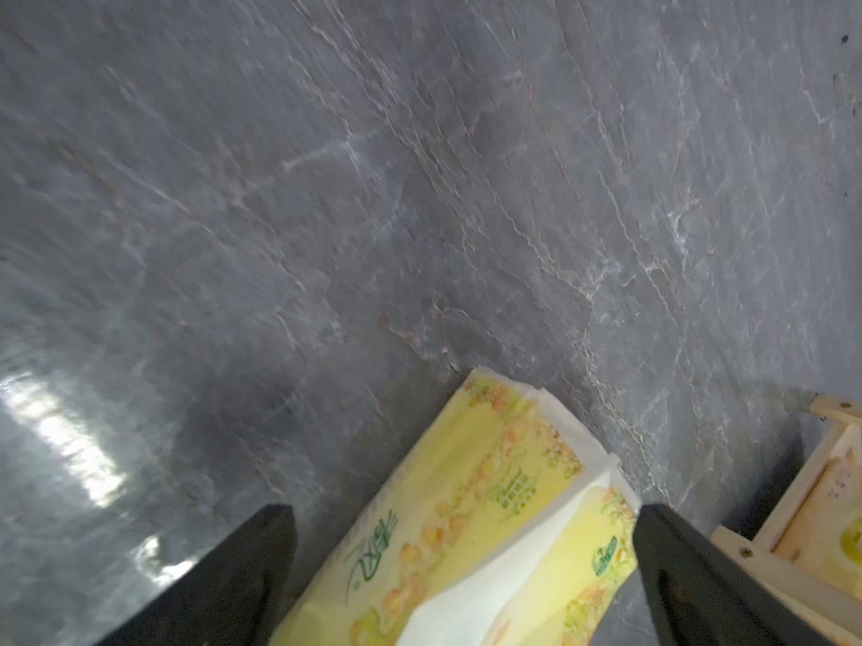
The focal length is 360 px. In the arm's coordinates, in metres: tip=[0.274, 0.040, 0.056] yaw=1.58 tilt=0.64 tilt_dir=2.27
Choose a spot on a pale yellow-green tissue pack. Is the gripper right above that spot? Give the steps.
Pale yellow-green tissue pack: at (483, 553)
Where the gripper would land: (438, 500)
Error right in the image ≈ 0.008 m
Error up in the image ≈ -0.010 m
Image right, in the arm's axes = (cos(yaw), sin(yaw)) = (cos(1.58), sin(1.58)) = (-0.009, 1.000)
Image up, in the arm's axes = (-sin(yaw), cos(yaw)) = (-1.000, -0.009)
Move = error right * image right + error up * image up = 0.008 * (-0.009, 1.000) + (-0.010) * (-1.000, -0.009) = (0.010, 0.008) m
Target = tip + move = (0.274, 0.040) + (0.010, 0.008) = (0.284, 0.048) m
Distance to move = sqrt(0.010^2 + 0.008^2) = 0.013 m
Lined up (within 0.02 m)? 0.013 < 0.02, so yes
